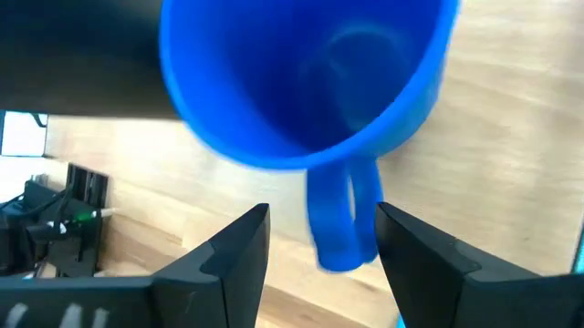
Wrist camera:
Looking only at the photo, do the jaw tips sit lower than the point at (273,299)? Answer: No.
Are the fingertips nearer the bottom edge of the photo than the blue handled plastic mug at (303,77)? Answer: Yes.
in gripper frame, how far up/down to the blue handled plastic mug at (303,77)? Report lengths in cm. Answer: Up by 4.3 centimetres.
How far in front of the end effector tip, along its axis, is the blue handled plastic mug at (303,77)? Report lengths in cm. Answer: Approximately 7.6 centimetres.
